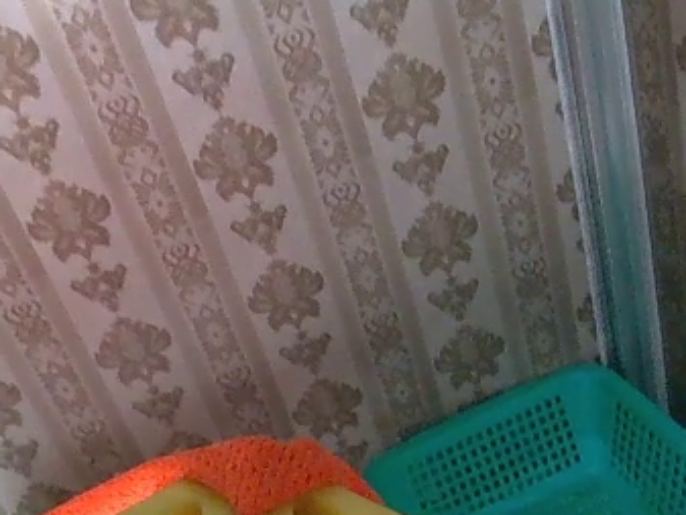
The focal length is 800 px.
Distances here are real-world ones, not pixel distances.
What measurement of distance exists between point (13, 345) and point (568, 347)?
513 millimetres

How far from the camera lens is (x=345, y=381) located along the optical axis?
0.75 meters

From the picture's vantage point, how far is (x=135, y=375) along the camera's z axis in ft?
2.27

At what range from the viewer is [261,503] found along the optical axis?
0.270 ft

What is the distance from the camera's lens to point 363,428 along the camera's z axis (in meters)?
0.78

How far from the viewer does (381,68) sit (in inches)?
24.24

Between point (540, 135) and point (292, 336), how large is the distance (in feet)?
0.89

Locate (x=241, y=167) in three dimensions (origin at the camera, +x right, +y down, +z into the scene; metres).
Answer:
(-0.081, -0.071, 0.625)

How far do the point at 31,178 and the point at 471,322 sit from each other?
411mm

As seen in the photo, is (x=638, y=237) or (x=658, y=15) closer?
(x=658, y=15)

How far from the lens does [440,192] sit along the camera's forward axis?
0.68 metres

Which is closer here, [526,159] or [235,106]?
[235,106]

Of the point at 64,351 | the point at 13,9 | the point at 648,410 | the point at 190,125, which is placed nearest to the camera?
the point at 13,9

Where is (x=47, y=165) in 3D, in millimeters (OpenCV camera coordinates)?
(-225, -70, 583)

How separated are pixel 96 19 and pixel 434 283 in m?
0.37

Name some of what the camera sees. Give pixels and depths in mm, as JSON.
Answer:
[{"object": "t-shirt", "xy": [251, 473], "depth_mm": 89}]

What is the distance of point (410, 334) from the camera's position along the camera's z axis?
74.4cm

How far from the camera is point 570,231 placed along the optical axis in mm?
733
